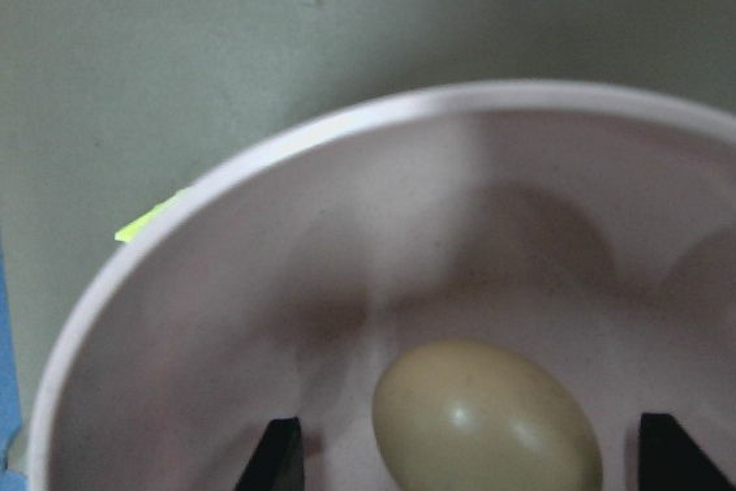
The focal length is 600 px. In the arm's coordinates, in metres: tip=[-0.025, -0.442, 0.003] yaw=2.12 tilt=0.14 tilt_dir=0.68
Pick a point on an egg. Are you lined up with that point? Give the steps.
Egg: pixel (487, 443)
Where the gripper would land: (467, 437)
Offset right in the picture ≈ 0.002 m
Offset up in the picture ≈ 0.017 m
Picture right, in the arm's axes = (cos(yaw), sin(yaw)) = (cos(2.12), sin(2.12)) = (-0.522, 0.853)
Picture up, in the arm's axes = (-sin(yaw), cos(yaw)) = (-0.853, -0.522)
Move = offset right × picture right + offset up × picture up = 0.002 × (-0.522, 0.853) + 0.017 × (-0.853, -0.522) = (-0.016, -0.007) m
Goal = tip + move = (-0.025, -0.442) + (-0.016, -0.007) = (-0.041, -0.449) m
Distance to move = √((-0.016)² + (-0.007)²) = 0.017 m
Lined up (within 0.02 m)? 0.017 < 0.02, so yes
